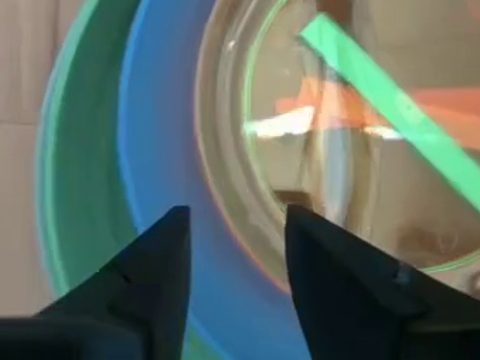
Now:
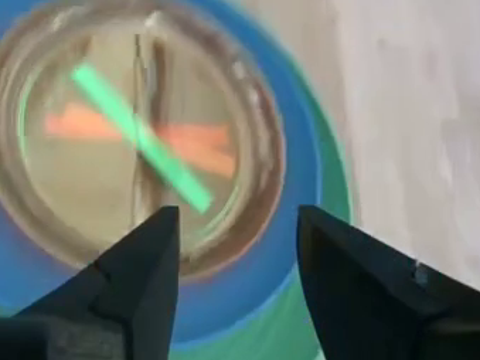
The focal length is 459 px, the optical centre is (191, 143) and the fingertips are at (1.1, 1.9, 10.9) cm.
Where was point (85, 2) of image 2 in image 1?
out of view
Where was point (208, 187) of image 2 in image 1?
out of view
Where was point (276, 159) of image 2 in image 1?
out of view
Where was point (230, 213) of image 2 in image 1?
out of view
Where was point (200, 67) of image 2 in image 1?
out of view
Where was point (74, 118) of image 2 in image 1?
[313, 98]
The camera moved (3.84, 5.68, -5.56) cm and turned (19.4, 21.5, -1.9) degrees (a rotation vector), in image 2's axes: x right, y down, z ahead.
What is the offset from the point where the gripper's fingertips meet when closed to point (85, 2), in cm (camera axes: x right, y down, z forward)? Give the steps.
Same point in image 1: out of view, so can't triangulate
Depth by eye ~ 25.1 cm
Right of the camera = (x - centre x) * depth / focal length = (85 - 191) * 25.1 / 459 = -5.8 cm
Down from the camera = (y - centre y) * depth / focal length = (2 - 143) * 25.1 / 459 = -7.7 cm
From the fingertips = (right, down, depth) - fingertips = (-5.8, -7.7, 25.1) - (1.1, 1.9, 10.9) = (-6.9, -9.6, 14.2) cm
Is that point where the fingertips would close? no
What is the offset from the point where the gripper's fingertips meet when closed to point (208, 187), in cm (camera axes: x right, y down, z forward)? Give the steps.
Same point in image 1: out of view, so can't triangulate
Depth by eye ~ 24.3 cm
Right of the camera = (x - centre x) * depth / focal length = (208 - 191) * 24.3 / 459 = 0.9 cm
Down from the camera = (y - centre y) * depth / focal length = (187 - 143) * 24.3 / 459 = 2.3 cm
From the fingertips = (right, down, depth) - fingertips = (0.9, 2.3, 24.3) - (1.1, 1.9, 10.9) = (-0.2, 0.4, 13.4) cm
Is that point where the fingertips would close? no
